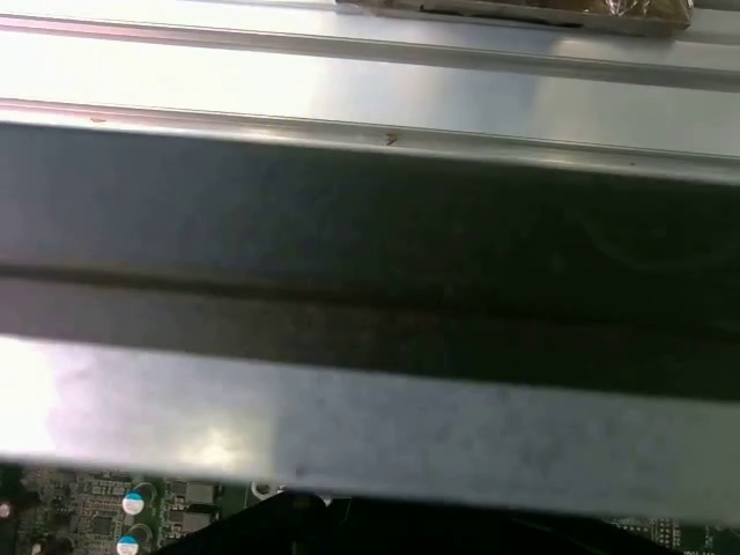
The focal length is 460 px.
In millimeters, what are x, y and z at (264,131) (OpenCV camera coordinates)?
(-49, -70, 210)

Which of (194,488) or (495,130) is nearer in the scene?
(194,488)

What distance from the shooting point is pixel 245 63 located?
21.2 centimetres

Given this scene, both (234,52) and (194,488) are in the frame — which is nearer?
(194,488)

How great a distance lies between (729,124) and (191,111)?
9.82 inches

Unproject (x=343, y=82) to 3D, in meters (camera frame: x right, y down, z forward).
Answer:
(-0.012, -0.093, 0.212)

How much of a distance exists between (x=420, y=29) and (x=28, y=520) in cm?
26.2

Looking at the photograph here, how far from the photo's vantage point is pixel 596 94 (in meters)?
0.21

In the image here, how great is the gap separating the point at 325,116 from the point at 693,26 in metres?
0.18

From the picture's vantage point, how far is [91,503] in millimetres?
171

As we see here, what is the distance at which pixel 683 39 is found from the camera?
0.21 m

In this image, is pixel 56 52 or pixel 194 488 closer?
pixel 194 488

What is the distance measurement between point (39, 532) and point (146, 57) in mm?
205

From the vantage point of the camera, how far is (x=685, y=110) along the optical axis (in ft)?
0.69

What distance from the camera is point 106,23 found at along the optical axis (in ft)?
0.70

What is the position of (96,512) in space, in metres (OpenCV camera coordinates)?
(-0.104, 0.087, 0.171)

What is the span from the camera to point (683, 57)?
213 mm

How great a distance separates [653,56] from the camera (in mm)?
212

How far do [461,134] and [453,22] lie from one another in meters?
0.06

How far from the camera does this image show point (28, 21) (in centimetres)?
21.3

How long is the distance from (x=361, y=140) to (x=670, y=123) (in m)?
0.14
